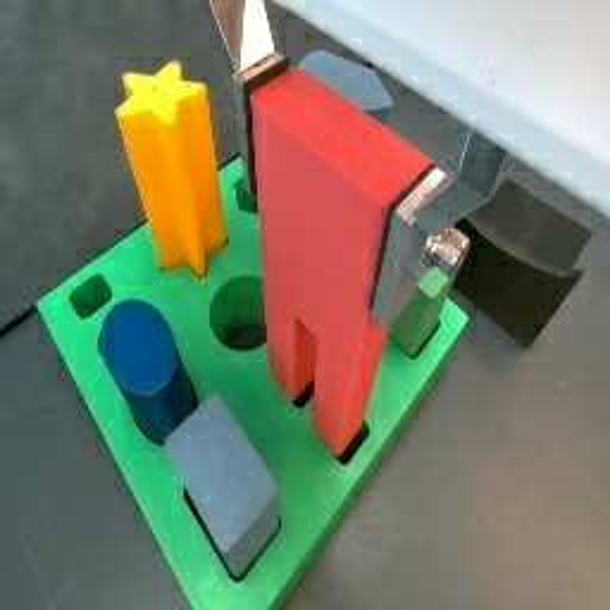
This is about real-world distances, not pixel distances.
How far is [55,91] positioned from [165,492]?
29.0 cm

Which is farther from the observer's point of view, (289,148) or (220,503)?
(220,503)

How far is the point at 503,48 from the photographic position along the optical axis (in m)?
0.065

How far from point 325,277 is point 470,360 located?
22.0 cm

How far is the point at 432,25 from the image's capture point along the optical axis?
0.070m

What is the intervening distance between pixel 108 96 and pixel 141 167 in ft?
0.543

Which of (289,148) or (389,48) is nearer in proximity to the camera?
(389,48)

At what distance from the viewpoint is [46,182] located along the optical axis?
0.329 metres

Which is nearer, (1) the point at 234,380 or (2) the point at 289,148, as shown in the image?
(2) the point at 289,148

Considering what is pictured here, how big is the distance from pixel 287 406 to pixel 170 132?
0.143 meters

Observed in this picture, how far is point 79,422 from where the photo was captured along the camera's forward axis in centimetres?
28.6

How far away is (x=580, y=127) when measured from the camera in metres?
0.059

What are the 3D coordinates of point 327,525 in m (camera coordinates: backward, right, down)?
(-0.214, 0.017, 0.094)

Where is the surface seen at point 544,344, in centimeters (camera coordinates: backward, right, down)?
(-33.0, 22.0, 2.5)

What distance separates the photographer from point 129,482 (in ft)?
0.710

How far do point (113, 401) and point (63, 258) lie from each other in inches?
6.20

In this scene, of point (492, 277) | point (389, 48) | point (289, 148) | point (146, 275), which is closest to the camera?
point (389, 48)

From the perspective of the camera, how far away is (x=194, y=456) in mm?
177

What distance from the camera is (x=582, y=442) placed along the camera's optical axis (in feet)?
0.948

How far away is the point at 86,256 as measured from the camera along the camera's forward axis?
34.8 centimetres

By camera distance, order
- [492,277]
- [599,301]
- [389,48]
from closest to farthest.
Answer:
[389,48]
[492,277]
[599,301]

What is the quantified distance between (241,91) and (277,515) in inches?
5.95

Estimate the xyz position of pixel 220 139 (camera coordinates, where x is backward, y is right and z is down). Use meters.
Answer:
(-0.416, -0.086, -0.141)
